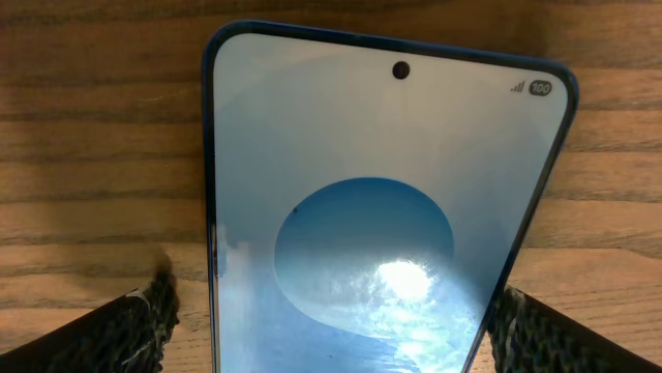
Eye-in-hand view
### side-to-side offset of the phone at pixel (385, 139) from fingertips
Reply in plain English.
The arm's lateral step to align the jaws with the phone at pixel (385, 139) is 12 millimeters to the right.

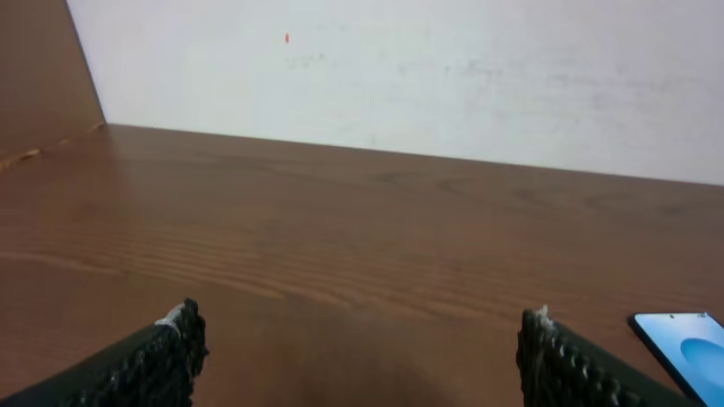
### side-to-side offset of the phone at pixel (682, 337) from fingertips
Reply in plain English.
The arm's lateral step to align the jaws with the phone at pixel (682, 337) is 264 millimeters to the right.

